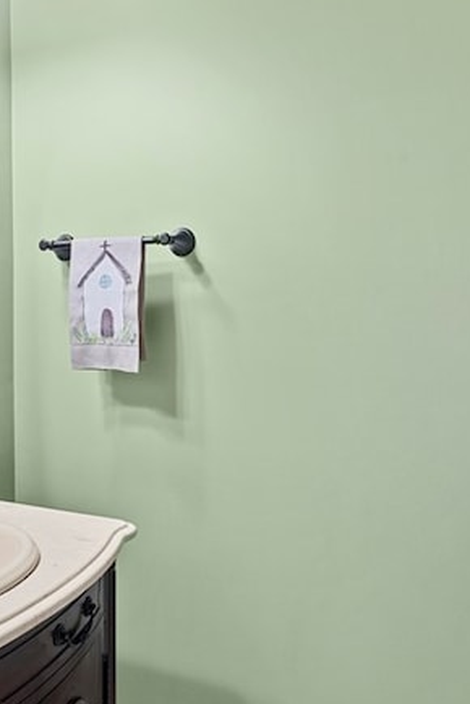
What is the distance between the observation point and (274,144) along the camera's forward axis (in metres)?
1.49

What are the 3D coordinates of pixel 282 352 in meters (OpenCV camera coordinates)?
(0.09, -0.01, 1.52)

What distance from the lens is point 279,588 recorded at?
61.6 inches

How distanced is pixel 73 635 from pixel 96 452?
0.57m

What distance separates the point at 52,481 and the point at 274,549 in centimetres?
57

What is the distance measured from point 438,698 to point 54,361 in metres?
1.07

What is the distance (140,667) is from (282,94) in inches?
52.3

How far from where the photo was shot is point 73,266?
5.14 ft

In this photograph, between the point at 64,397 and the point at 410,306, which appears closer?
the point at 410,306

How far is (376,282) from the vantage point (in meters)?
1.44

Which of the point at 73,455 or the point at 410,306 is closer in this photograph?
the point at 410,306

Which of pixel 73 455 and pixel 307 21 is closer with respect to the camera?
pixel 307 21

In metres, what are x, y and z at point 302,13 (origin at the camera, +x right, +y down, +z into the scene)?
(0.14, -0.71, 1.45)

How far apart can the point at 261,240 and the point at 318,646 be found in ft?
2.77

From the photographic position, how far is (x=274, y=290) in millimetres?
1509

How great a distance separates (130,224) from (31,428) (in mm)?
578

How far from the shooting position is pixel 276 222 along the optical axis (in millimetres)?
1494

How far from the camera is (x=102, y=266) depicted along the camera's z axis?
1.55 metres

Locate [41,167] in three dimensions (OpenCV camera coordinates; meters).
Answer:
(-0.49, -0.46, 1.69)

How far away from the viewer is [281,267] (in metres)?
1.50

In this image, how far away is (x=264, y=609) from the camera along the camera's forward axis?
1579 millimetres
